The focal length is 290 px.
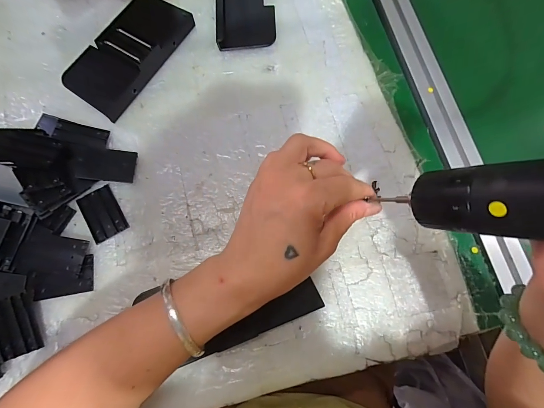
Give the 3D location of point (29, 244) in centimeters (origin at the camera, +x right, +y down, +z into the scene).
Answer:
(-23.4, 3.9, 26.7)

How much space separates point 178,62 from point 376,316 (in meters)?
0.363

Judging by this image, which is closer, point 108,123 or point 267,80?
point 108,123

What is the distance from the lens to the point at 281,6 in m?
0.382

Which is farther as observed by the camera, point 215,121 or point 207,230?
point 215,121

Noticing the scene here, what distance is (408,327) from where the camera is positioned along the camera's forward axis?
285 mm

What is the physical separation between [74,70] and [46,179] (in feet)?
0.420

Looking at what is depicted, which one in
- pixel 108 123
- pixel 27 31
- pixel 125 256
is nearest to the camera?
pixel 125 256

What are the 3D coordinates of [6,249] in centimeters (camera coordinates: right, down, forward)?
(-24.8, 4.3, 25.7)

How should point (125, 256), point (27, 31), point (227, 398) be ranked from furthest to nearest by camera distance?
1. point (27, 31)
2. point (125, 256)
3. point (227, 398)

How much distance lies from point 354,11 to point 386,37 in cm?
5.7

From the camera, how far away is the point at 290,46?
1.198ft

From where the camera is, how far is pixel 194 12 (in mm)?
369

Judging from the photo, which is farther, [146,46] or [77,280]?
[146,46]

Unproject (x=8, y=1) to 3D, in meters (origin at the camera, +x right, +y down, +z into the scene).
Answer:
(-0.334, -0.256, 0.351)

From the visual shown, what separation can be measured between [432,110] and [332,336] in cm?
29.1

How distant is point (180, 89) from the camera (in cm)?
34.2

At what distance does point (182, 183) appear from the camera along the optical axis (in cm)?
30.9

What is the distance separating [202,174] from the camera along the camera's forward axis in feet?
1.021

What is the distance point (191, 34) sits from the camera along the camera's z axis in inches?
14.27

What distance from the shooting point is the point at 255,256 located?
180 mm

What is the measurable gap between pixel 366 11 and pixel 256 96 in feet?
0.680

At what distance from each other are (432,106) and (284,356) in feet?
1.104
